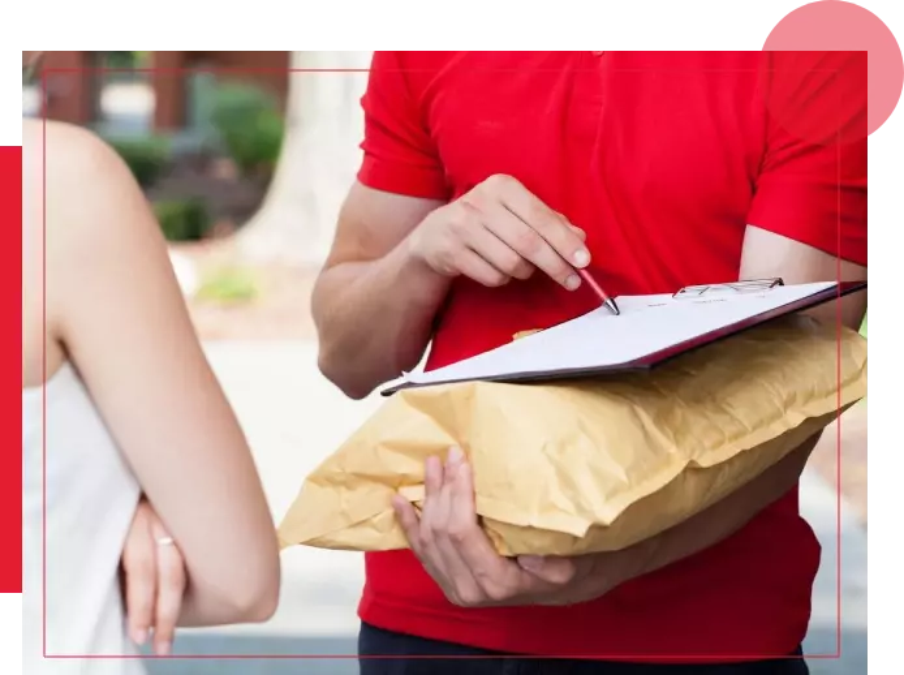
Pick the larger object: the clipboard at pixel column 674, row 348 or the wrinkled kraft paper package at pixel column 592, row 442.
The wrinkled kraft paper package

